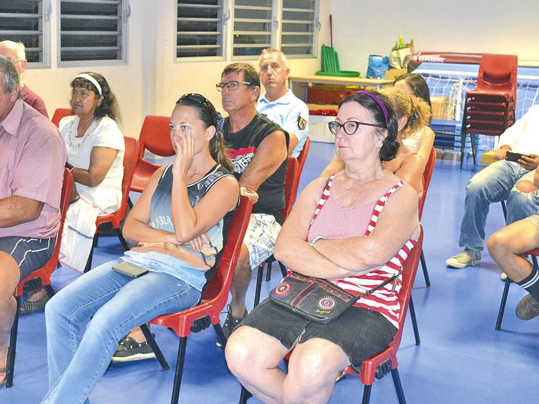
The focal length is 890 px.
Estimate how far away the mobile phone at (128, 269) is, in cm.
340.0
